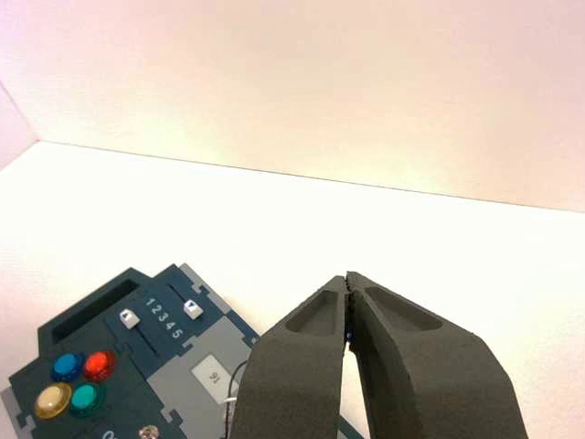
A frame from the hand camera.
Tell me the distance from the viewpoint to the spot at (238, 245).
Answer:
62.8 cm
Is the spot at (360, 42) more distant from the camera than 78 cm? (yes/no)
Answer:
no
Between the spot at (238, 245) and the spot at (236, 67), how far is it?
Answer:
27.9 cm
